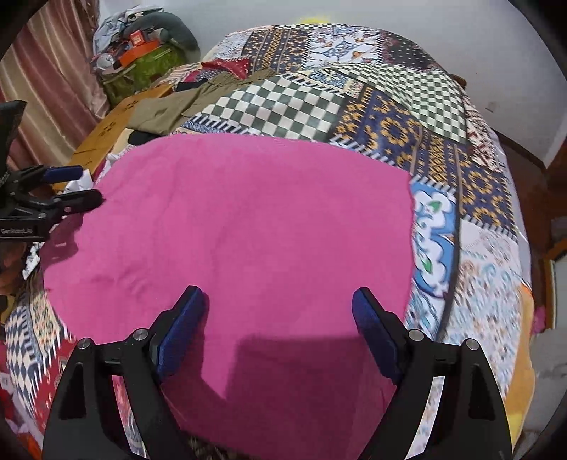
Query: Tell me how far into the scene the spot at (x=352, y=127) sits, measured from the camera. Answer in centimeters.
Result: Approx. 22.8 cm
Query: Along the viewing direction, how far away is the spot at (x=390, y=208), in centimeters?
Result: Approx. 16.6 cm
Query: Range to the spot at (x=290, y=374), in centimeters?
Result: Approx. 9.3 cm
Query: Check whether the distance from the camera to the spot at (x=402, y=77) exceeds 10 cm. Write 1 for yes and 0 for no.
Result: 1
